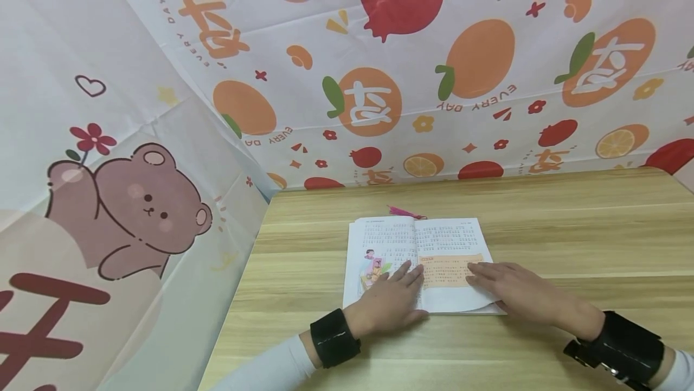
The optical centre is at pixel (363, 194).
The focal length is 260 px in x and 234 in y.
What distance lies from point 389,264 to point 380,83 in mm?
381

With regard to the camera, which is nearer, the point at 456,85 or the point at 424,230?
the point at 456,85

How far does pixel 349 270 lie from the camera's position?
0.530 m

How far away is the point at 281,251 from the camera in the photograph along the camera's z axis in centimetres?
58.4

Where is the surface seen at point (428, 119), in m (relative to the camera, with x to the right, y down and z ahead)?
(0.132, -0.169, 0.517)

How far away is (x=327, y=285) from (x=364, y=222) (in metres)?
0.172

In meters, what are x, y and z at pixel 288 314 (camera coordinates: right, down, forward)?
(-0.144, 0.252, 0.488)

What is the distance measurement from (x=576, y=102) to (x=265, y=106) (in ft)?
1.969

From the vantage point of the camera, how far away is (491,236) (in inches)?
22.04

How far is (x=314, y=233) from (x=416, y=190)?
294mm

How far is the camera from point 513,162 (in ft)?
2.064

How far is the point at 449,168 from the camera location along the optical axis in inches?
25.31

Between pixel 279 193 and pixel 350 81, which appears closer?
pixel 350 81

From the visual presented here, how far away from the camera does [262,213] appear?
2.197 feet

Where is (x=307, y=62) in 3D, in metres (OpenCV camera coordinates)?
(-0.092, -0.241, 0.422)

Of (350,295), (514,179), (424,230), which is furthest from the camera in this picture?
(514,179)

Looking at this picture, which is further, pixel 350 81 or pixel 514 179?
pixel 514 179

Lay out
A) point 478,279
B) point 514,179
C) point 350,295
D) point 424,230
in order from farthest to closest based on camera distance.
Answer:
point 514,179 → point 424,230 → point 350,295 → point 478,279

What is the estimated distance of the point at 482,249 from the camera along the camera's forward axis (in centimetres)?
52.1

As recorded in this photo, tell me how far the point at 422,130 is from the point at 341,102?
0.595ft

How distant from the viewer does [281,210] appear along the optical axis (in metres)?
0.668

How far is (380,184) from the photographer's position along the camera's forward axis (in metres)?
0.717

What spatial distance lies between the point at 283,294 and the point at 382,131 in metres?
0.423
